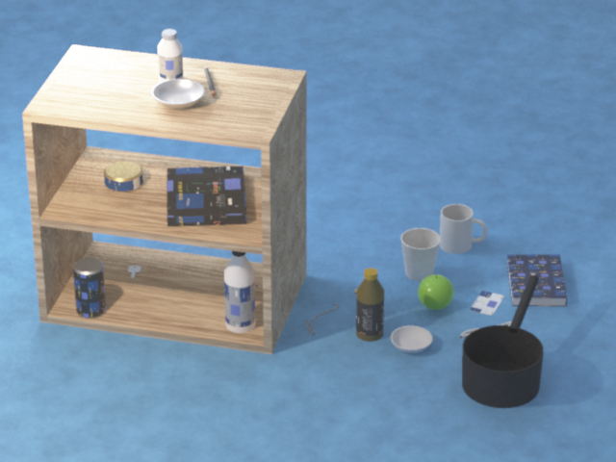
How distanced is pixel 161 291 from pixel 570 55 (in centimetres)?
158.3

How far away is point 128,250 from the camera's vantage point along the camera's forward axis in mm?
4766

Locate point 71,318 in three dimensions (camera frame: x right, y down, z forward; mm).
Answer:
(-521, 192, 4534)

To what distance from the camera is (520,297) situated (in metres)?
4.594

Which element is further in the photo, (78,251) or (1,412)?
(78,251)

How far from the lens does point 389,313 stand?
15.031 feet

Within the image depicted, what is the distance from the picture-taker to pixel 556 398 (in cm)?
431.4

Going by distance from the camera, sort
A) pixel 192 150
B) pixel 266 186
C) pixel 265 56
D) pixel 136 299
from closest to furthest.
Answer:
pixel 266 186, pixel 136 299, pixel 192 150, pixel 265 56

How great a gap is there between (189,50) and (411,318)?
1409 mm

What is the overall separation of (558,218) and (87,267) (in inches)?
46.17

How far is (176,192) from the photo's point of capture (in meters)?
4.447

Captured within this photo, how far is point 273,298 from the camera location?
4395 mm

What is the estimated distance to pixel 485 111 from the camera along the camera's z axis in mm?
5368

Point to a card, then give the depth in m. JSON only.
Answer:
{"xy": [487, 303], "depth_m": 4.612}

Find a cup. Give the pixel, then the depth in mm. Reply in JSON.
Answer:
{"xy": [420, 252], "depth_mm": 4635}

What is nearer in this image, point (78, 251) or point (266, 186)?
point (266, 186)

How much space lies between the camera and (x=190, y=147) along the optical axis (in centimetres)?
520.6

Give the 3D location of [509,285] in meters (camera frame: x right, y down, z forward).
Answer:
(0.459, 0.124, 4.675)

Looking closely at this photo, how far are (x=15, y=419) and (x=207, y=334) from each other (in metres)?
0.476
